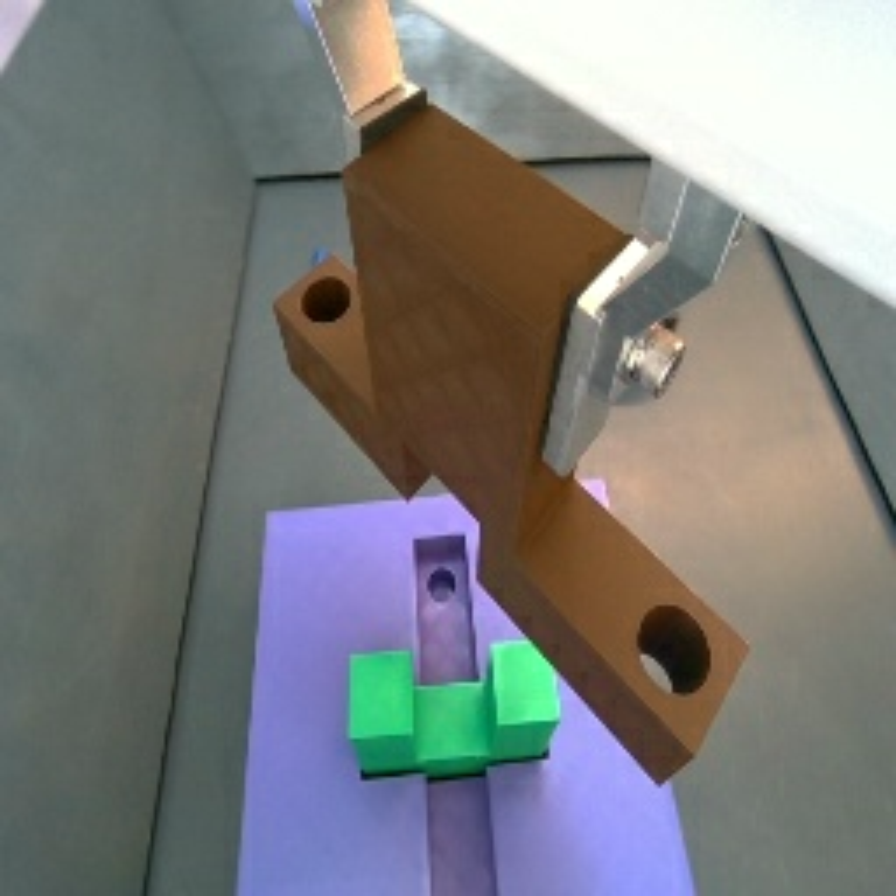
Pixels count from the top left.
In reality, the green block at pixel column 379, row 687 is 2.8 cm wide.
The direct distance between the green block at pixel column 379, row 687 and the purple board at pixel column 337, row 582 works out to 9.2 cm.
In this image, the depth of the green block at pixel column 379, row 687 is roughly 26.4 cm.
